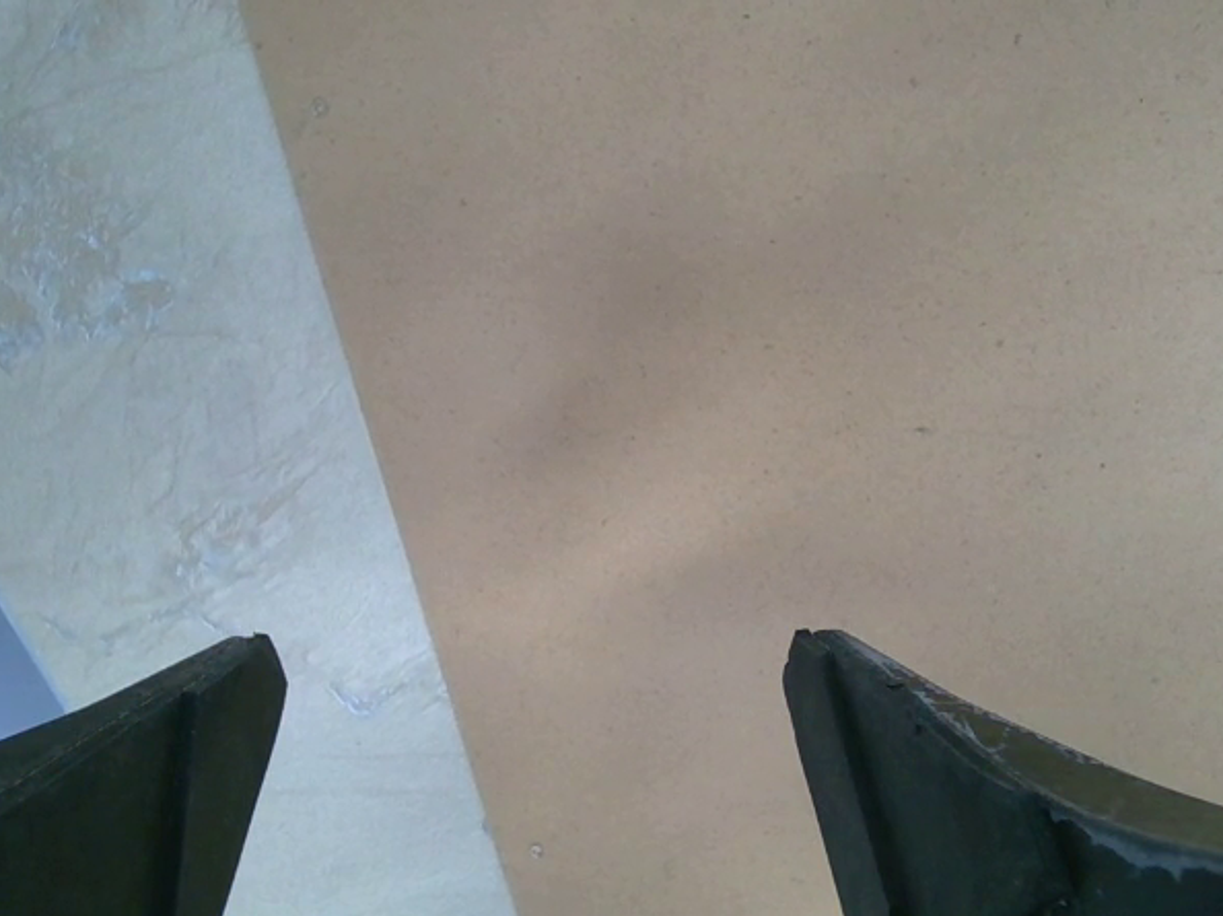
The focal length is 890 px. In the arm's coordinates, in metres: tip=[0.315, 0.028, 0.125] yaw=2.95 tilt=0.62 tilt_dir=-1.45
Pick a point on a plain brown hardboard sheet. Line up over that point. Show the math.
Plain brown hardboard sheet: at (888, 313)
Where the gripper would land: (635, 500)
Error right in the picture ≈ 0.064 m
Error up in the picture ≈ 0.053 m
Picture right, in the arm's axes = (cos(yaw), sin(yaw)) = (cos(2.95), sin(2.95)) = (-0.982, 0.190)
Picture up, in the arm's axes = (-sin(yaw), cos(yaw)) = (-0.190, -0.982)
Move = error right × picture right + error up × picture up = 0.064 × (-0.982, 0.190) + 0.053 × (-0.190, -0.982) = (-0.073, -0.040) m
New position = tip + move = (0.315, 0.028) + (-0.073, -0.040) = (0.242, -0.012) m
Distance to move = √((-0.073)² + (-0.040)²) = 0.083 m
Lined up before the move (within 0.02 m)? 0.083 ≥ 0.02, so no
